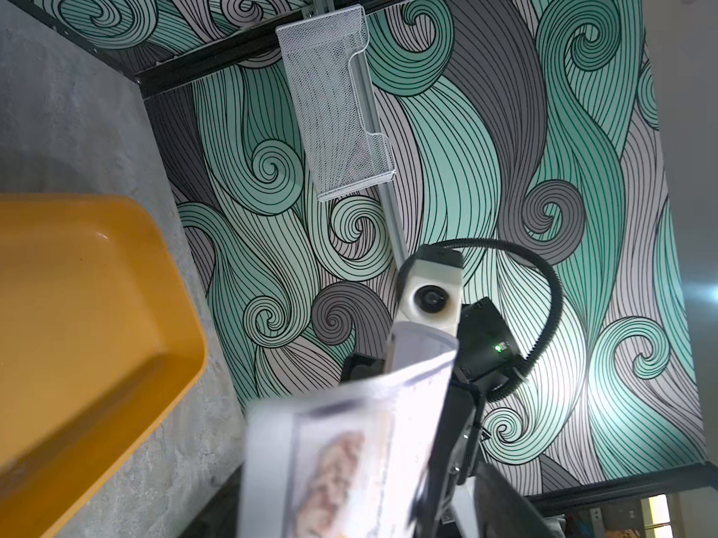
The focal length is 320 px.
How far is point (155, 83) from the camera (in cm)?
64.7
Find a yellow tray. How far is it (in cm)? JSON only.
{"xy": [37, 322], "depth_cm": 34.4}
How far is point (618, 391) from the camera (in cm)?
70.2
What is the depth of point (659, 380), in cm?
69.3
